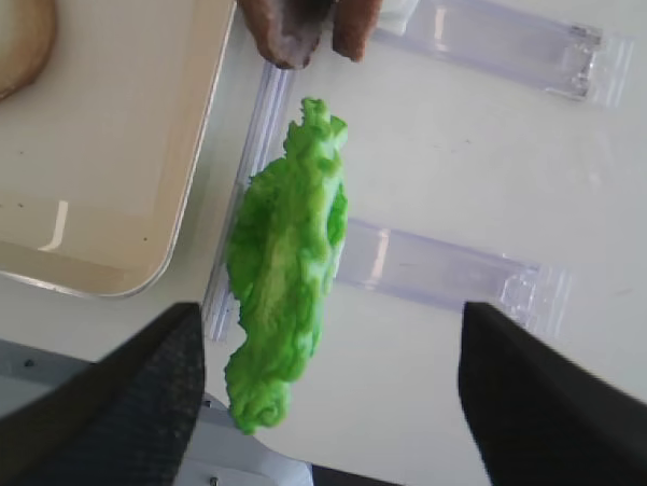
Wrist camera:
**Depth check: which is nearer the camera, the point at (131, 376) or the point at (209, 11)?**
The point at (131, 376).

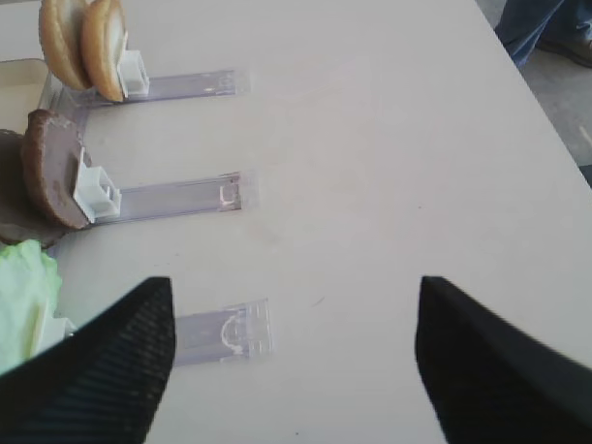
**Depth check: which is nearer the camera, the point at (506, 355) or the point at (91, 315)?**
The point at (506, 355).

